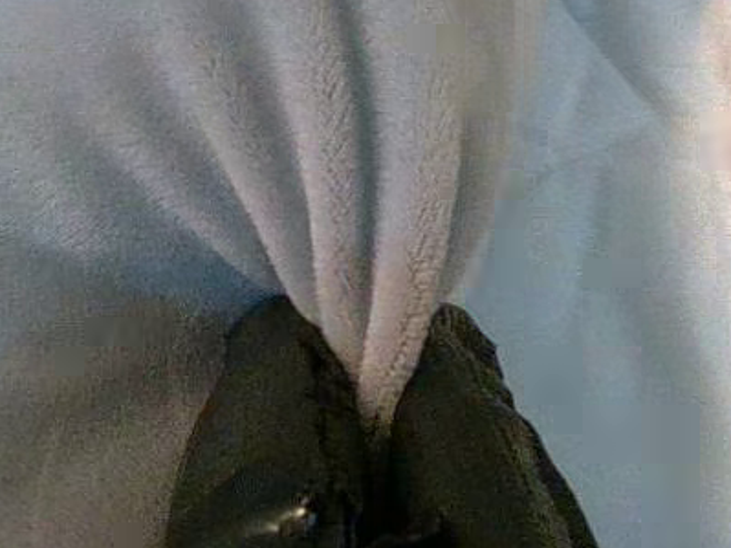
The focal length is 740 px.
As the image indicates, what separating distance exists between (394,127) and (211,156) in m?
0.022

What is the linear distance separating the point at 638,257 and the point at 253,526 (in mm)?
140

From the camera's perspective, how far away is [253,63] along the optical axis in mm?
83

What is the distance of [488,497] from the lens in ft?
0.215

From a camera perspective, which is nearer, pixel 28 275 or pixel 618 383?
pixel 28 275

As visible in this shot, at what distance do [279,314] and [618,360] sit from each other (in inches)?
4.36

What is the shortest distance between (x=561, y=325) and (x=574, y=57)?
77mm

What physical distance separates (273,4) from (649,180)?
0.130 metres

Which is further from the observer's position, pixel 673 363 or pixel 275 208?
pixel 673 363

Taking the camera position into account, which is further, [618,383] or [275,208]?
[618,383]

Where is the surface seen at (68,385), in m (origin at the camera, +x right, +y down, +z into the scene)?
(-0.035, 0.013, 0.085)

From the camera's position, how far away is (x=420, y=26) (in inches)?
3.22

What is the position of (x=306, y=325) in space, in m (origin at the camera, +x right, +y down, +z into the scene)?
(-0.006, 0.005, 0.079)

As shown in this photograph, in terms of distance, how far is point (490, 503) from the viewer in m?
0.065

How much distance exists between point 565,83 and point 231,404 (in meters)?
0.161

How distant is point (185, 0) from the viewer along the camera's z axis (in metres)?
0.086

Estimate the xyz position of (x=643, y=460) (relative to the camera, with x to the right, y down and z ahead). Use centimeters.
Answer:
(5.6, 3.8, 15.9)

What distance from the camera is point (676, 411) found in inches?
6.34

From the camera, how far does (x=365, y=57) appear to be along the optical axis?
8.1 cm

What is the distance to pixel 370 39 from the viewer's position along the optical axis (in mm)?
81

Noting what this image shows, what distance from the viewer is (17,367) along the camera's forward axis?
84mm
